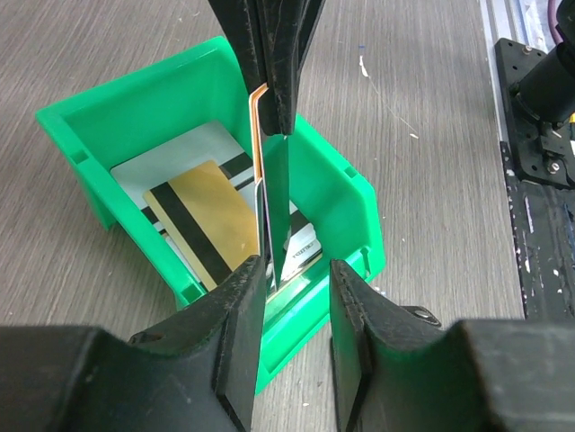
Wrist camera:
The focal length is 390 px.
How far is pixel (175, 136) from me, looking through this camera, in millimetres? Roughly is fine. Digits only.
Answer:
278
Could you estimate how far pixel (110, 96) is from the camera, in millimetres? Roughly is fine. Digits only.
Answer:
213
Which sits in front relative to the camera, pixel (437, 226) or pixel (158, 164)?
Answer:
pixel (158, 164)
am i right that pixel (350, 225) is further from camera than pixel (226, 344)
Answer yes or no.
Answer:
Yes.
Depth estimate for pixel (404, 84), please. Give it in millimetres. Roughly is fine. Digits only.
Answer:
390
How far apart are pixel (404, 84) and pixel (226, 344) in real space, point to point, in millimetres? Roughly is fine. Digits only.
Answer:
376
